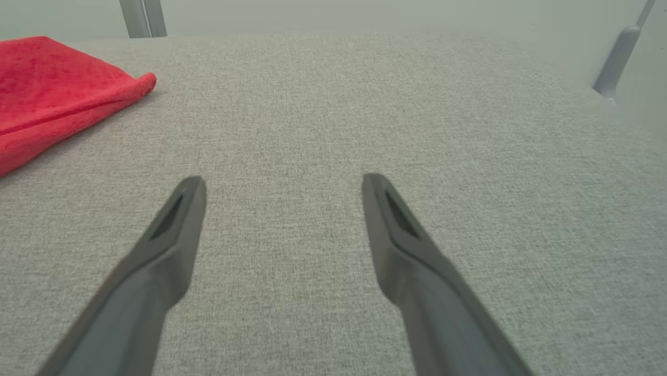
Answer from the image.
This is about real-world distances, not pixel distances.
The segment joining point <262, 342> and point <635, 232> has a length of 21.6cm.
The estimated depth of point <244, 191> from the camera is 23.1cm.
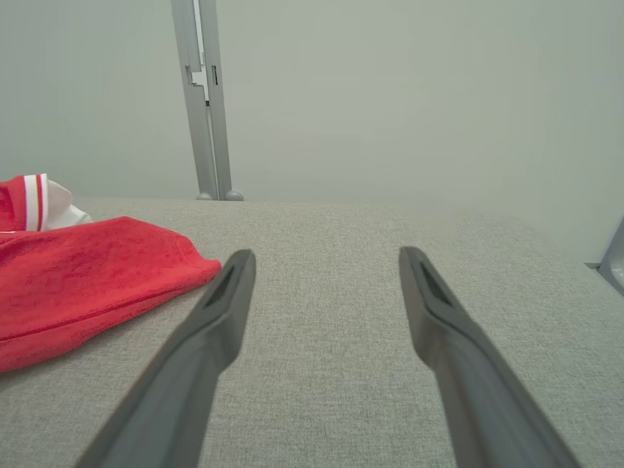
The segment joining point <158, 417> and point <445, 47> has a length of 77.8cm.
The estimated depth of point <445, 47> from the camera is 67.7cm.
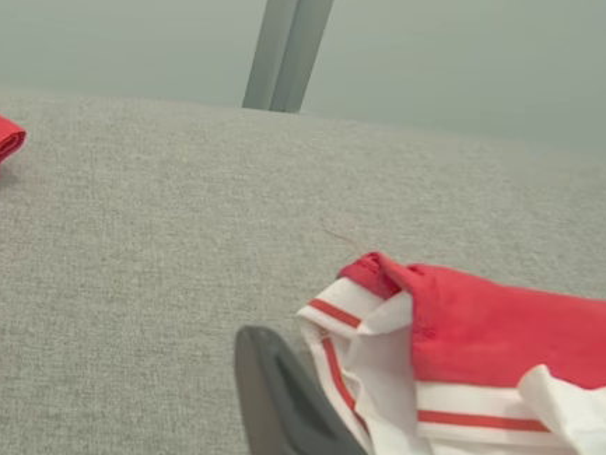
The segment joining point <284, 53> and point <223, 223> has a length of 52.3cm.
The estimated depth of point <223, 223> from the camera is 31.7cm.
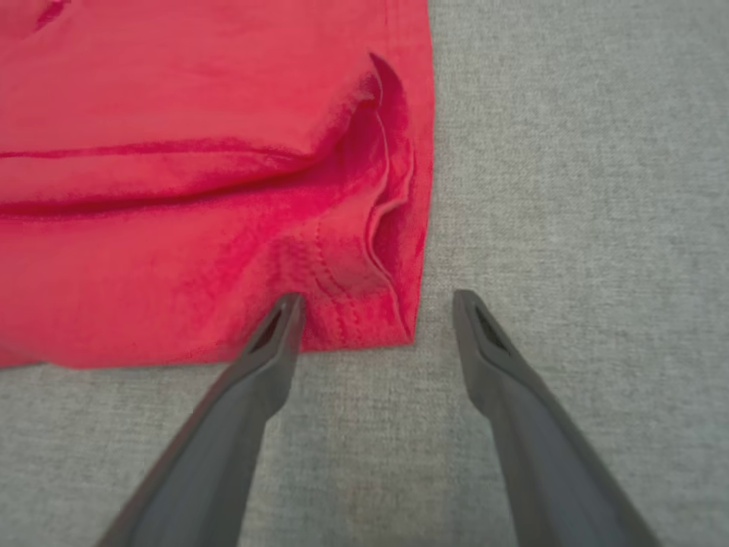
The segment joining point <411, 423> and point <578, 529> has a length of 4.8cm.
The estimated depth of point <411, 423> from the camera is 9.7cm.
